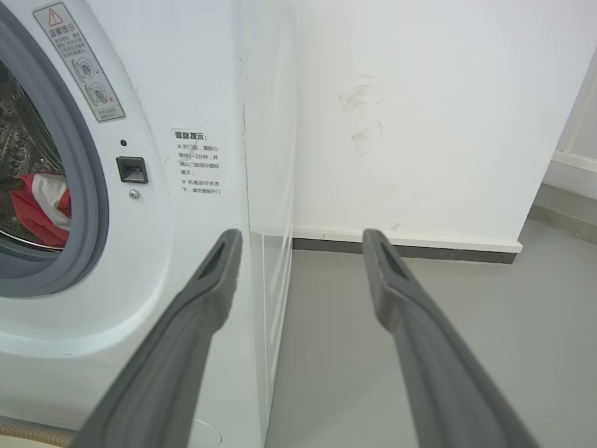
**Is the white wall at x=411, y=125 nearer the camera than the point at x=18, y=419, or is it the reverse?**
point at x=18, y=419

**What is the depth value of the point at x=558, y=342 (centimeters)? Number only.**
69.5

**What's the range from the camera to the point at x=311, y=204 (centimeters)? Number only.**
92.0

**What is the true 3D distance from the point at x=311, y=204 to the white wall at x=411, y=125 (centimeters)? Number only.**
34.7

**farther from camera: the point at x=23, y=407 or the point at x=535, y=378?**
point at x=535, y=378

